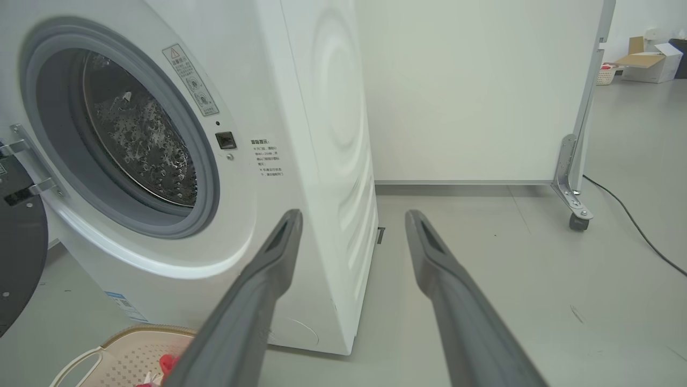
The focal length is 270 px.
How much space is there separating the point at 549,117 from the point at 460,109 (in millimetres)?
245

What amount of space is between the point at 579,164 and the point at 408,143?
520 millimetres

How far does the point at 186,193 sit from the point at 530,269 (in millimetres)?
786

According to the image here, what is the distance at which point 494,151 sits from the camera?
0.821 meters

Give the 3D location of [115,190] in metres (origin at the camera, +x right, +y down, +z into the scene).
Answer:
(-0.391, -0.005, 0.446)

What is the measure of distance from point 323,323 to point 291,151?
12.30 inches

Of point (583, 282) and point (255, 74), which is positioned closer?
point (255, 74)

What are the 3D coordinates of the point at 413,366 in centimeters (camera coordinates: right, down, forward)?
(13.3, 32.4, 48.5)

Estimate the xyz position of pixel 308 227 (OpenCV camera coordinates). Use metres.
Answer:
(-0.042, 0.043, 0.332)

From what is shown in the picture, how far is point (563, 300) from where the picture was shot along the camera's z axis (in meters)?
0.555

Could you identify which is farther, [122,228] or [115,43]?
[122,228]

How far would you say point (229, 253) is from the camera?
1.374 feet

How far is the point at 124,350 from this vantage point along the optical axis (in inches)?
18.60

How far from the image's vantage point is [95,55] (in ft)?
1.172

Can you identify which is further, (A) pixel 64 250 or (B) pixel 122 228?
(A) pixel 64 250

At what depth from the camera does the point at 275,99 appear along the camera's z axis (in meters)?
0.256

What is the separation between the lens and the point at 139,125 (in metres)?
0.436

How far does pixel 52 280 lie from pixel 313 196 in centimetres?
114.2

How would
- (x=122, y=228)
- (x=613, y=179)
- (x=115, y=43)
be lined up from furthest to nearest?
(x=613, y=179) > (x=122, y=228) > (x=115, y=43)

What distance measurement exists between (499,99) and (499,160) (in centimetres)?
19.5

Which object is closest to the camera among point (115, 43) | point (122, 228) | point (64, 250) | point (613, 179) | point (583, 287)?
point (115, 43)

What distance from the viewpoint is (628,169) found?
3.029ft

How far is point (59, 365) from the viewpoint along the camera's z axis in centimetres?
57.0
